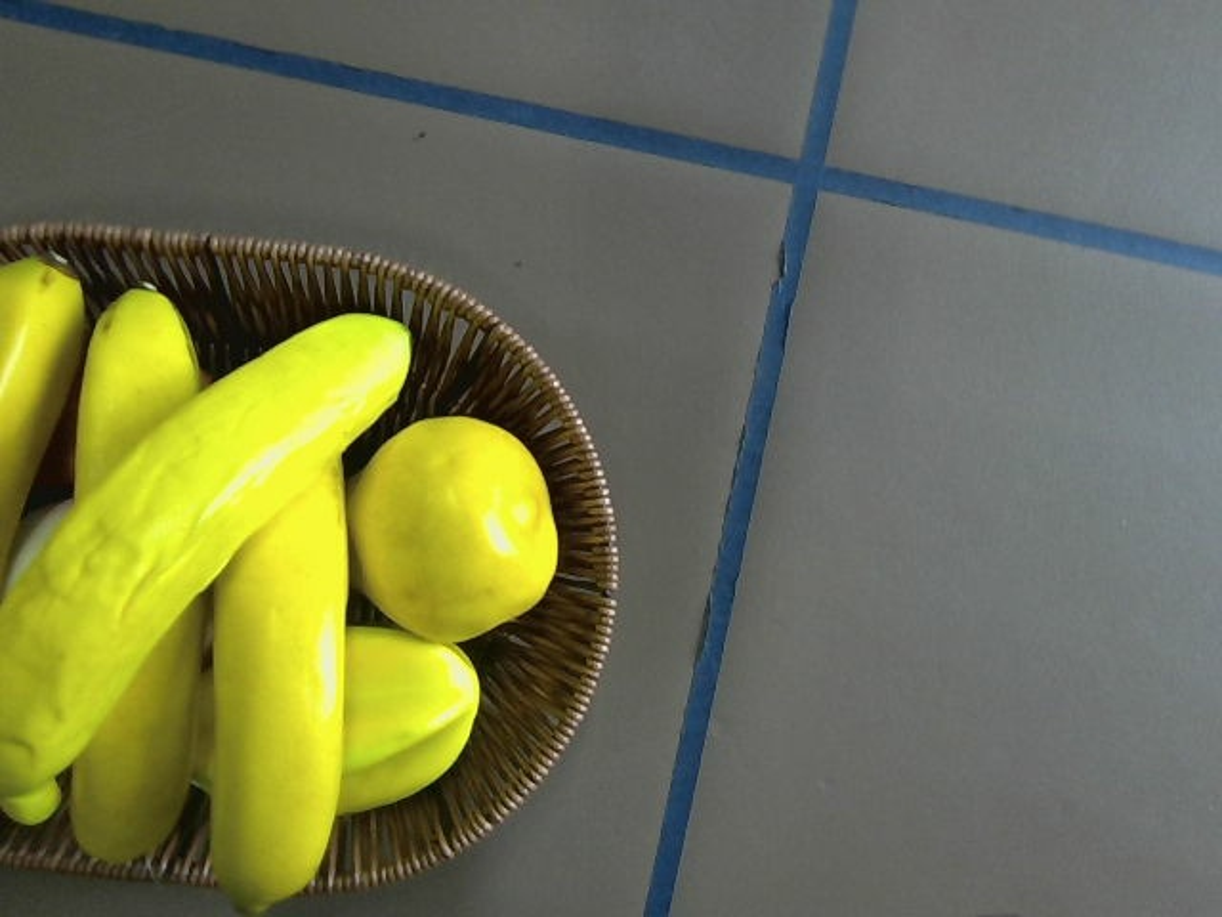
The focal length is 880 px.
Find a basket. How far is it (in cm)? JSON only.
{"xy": [243, 295], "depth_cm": 31.5}
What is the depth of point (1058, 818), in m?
0.365
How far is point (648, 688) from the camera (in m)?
0.364
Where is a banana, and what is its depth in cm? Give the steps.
Location: (281, 591)
Endpoints: (215, 684), (343, 688)
Span in the image = √((343 - 215)² + (688 - 684)²) = 128 px
Physical span ≈ 3.4 cm
Distance = focal length × physical span / span in the image = 880 × 3.4 / 128 = 23.4 cm
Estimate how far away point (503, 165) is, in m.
0.369
